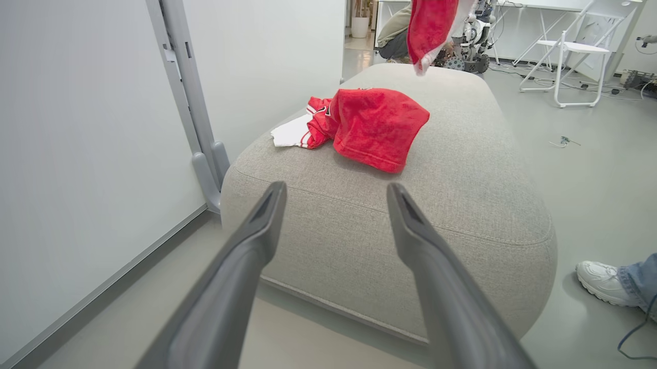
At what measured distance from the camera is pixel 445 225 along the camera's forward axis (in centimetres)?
33.5

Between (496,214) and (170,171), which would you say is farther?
(170,171)

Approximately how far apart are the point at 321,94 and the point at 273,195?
1230 millimetres

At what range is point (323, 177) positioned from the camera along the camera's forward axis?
397mm

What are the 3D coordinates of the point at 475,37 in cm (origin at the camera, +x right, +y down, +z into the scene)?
(171.1, -161.9, 281.9)

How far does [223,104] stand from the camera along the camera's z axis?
711mm

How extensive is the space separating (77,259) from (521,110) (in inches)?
96.02

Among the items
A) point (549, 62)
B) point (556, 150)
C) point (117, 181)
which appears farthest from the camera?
point (549, 62)

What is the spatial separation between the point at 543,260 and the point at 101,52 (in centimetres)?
76.8

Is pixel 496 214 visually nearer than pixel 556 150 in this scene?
Yes

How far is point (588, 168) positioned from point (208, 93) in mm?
1634

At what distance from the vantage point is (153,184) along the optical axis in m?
0.57

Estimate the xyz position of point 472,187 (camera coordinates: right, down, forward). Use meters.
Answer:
(0.215, 0.015, 0.366)

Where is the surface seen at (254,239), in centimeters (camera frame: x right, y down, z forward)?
(-2.3, 2.0, 7.7)

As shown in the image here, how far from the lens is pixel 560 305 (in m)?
0.57

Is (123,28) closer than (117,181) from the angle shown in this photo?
Yes

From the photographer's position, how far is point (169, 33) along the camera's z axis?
53.4cm

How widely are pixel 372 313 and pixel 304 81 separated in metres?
0.93

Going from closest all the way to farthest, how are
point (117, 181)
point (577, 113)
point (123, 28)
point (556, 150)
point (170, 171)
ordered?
point (123, 28)
point (117, 181)
point (170, 171)
point (556, 150)
point (577, 113)

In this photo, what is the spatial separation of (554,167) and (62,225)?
168.2 centimetres

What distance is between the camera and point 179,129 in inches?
23.86

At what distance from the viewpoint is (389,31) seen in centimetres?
231.8

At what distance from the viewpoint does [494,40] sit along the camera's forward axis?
329.7cm
